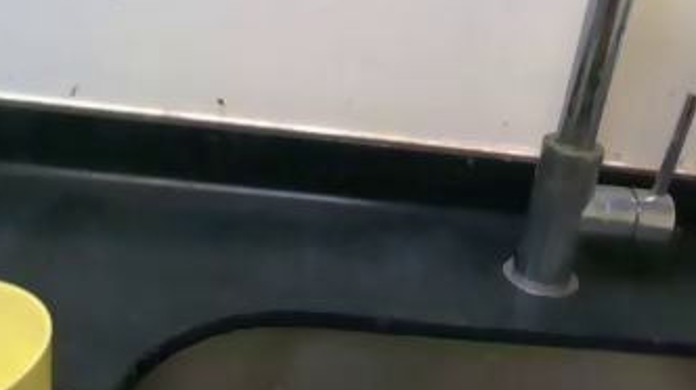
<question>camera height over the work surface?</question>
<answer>roughly 0.24 m</answer>
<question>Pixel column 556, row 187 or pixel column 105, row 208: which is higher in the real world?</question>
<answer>pixel column 556, row 187</answer>
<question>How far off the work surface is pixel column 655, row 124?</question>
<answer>roughly 0.07 m</answer>
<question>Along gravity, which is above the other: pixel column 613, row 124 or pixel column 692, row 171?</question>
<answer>pixel column 613, row 124</answer>
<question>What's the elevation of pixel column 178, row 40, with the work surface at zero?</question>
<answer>roughly 0.10 m</answer>
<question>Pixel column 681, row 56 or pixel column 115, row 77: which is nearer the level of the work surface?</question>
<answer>pixel column 115, row 77</answer>
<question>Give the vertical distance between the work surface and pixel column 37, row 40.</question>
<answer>roughly 0.09 m</answer>
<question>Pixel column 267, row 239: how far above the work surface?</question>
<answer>roughly 0.00 m</answer>
